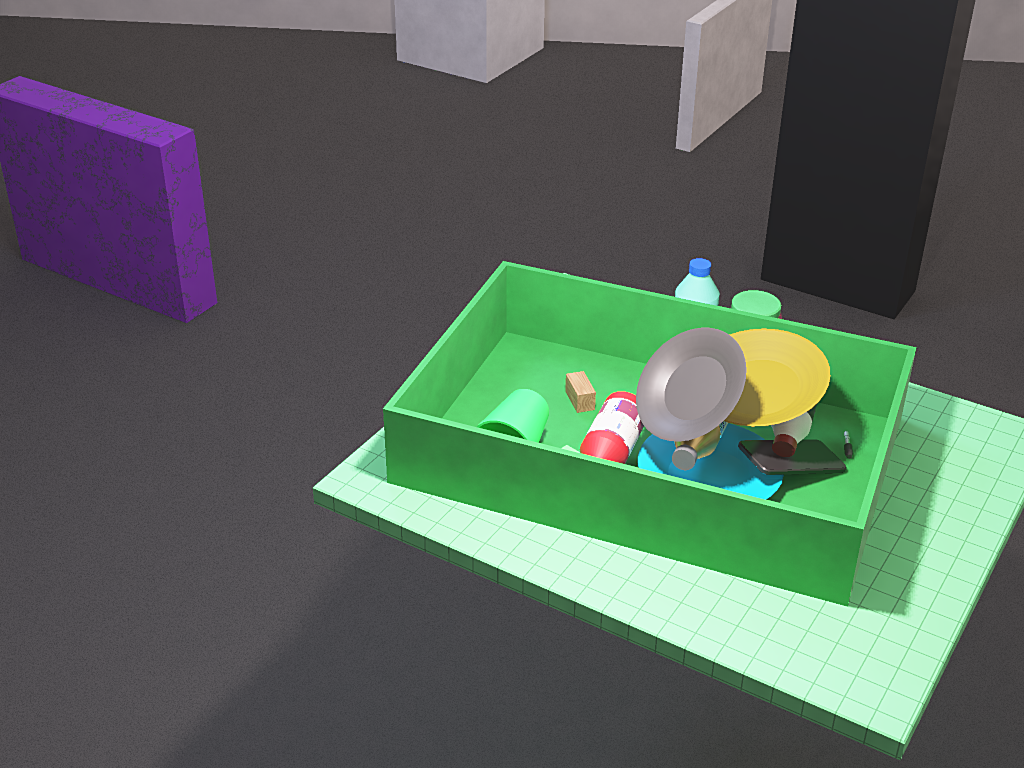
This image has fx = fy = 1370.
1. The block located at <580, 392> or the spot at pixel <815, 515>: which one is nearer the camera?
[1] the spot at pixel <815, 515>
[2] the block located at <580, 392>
1
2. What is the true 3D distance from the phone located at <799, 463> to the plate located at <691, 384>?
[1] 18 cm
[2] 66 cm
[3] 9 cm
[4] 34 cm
1
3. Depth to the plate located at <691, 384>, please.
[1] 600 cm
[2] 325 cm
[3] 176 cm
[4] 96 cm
3
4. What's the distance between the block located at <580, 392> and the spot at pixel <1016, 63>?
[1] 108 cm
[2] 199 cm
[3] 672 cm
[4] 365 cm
4
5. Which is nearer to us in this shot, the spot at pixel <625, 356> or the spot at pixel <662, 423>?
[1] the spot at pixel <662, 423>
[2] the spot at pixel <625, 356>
1
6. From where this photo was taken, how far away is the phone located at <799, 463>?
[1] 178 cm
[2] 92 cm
1
